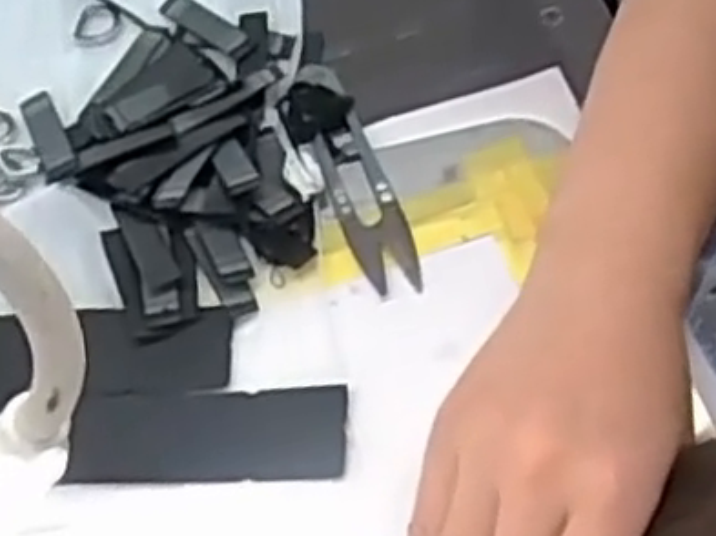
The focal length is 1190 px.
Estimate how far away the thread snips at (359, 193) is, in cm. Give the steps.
Opposite edges: (310, 62), (418, 292)
Actual size ~ 9.4 cm
Size in pixels = sqrt((418 - 310)**2 + (292 - 62)**2) = 254 px
Depth = focal length * actual size / size in pixels = 1190 * 9.4 / 254 = 44.0 cm
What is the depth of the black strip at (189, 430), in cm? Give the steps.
Opposite edges: (69, 443), (346, 432)
Actual size ~ 9.0 cm
Size in pixels = sqrt((346 - 69)**2 + (443 - 432)**2) = 277 px
Depth = focal length * actual size / size in pixels = 1190 * 9.0 / 277 = 38.7 cm
